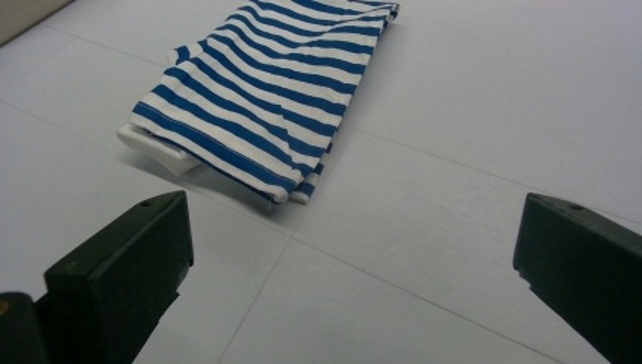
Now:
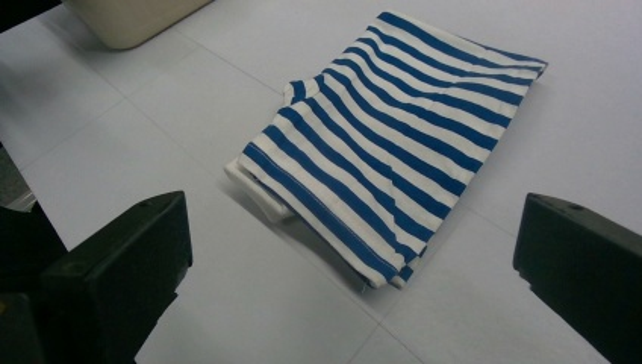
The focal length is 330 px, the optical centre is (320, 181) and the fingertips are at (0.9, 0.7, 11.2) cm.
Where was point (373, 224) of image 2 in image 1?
[270, 151]
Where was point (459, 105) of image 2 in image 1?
[332, 45]
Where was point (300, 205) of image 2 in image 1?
[197, 147]
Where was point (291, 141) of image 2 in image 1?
[181, 96]
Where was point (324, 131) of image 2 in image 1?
[213, 84]
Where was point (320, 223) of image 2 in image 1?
[219, 160]
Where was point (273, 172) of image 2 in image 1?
[166, 123]
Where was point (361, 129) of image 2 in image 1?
[248, 80]
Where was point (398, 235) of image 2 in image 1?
[294, 157]
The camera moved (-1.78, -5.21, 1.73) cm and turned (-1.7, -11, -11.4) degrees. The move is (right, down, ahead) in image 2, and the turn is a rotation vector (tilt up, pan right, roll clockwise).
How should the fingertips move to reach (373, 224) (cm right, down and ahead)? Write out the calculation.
Match in image 1: (270, 151)
Lens distortion: small
Corrected for the turn = (270, 151) rotated by (1.7, 11, 11.4) degrees = (341, 138)
Disparity in y = 138 - 224 = -86 px
Pixels from centre = 138 - 181 = -43 px
Depth = (focal length * move down - pixels from centre * move ahead) / disparity = (330 * (-5.21) - (-43) * 1.73) / (-86) = (-1719.3 - (-74.39)) / (-86) = -1644.91 / (-86) = 19.1 cm
Right of the camera = (x - centre x) * depth / focal length = (373 - 320) * 19.1 / 330 = 3.1 cm
Down from the camera = (y - centre y) * depth / focal length = (224 - 181) * 19.1 / 330 = 2.5 cm
From the fingertips = (right, down, depth) - fingertips = (3.1, 2.5, 19.1) - (0.9, 0.7, 11.2) = (2.2, 1.8, 7.9) cm
Between the fingers? no
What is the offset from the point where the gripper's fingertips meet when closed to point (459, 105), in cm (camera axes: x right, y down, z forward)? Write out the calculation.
Match in image 1: (332, 45)
Lens distortion: small
Corrected for the turn = (332, 45) rotated by (1.7, 11, 11.4) degrees = (426, 40)
Disparity in y = 40 - 105 = -65 px
Pixels from centre = 40 - 181 = -141 px
Depth = (focal length * move down - pixels from centre * move ahead) / disparity = (330 * (-5.21) - (-141) * 1.73) / (-65) = (-1719.3 - (-243.93)) / (-65) = -1475.37 / (-65) = 22.7 cm
Right of the camera = (x - centre x) * depth / focal length = (459 - 320) * 22.7 / 330 = 9.6 cm
Down from the camera = (y - centre y) * depth / focal length = (105 - 181) * 22.7 / 330 = -5.2 cm
From the fingertips = (right, down, depth) - fingertips = (9.6, -5.2, 22.7) - (0.9, 0.7, 11.2) = (8.7, -5.9, 11.5) cm
Between the fingers? no
